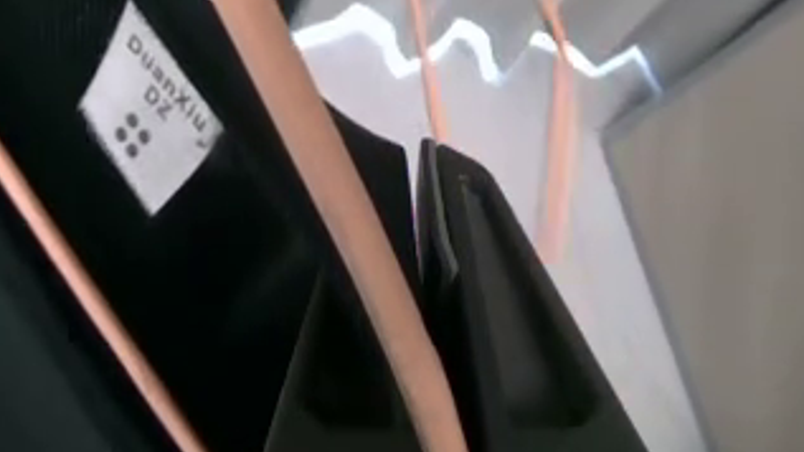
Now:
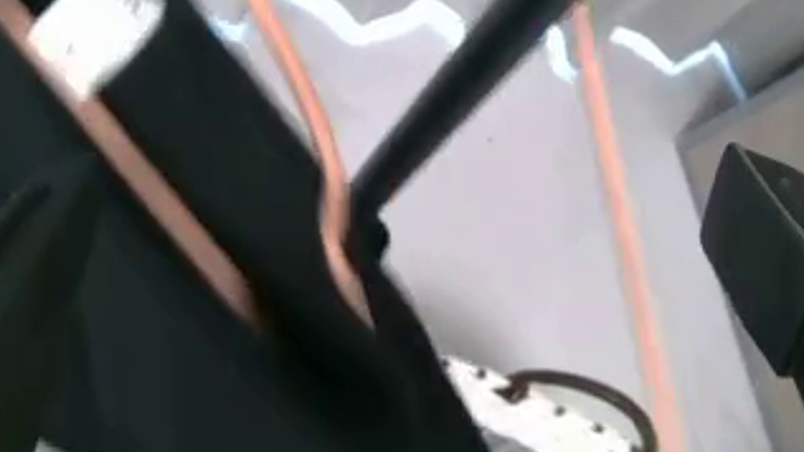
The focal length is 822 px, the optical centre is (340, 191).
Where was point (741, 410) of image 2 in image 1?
[666, 383]
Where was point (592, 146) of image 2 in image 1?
[519, 142]
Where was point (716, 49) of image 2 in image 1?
[635, 53]
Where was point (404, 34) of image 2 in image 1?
[335, 36]
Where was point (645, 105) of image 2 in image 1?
[568, 104]
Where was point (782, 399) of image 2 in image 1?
[707, 375]
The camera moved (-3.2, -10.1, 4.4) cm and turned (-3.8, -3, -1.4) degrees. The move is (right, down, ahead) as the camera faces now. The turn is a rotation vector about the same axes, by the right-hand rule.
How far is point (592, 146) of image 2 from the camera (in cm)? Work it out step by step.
Match in image 1: (519, 142)
Lens distortion: small
Corrected for the turn = (519, 142) rotated by (3.8, 3, 1.4) degrees = (568, 91)
Disparity in y = 91 − 146 = -55 px
Pixels from centre = 91 − 191 = -100 px
Depth = (focal length × move down − pixels from centre × move ahead) / disparity = (822 × (-10.1) − (-100) × 4.4) / (-55) = (-8302.2 − (-440)) / (-55) = -7862.2 / (-55) = 142.9 cm
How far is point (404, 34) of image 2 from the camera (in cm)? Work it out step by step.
Match in image 1: (335, 36)
Lens distortion: small
Corrected for the turn = (335, 36) rotated by (3.8, 3, 1.4) degrees = (383, -21)
Disparity in y = -21 − 34 = -55 px
Pixels from centre = -21 − 191 = -212 px
Depth = (focal length × move down − pixels from centre × move ahead) / disparity = (822 × (-10.1) − (-212) × 4.4) / (-55) = (-8302.2 − (-932.8)) / (-55) = -7369.4 / (-55) = 134.0 cm
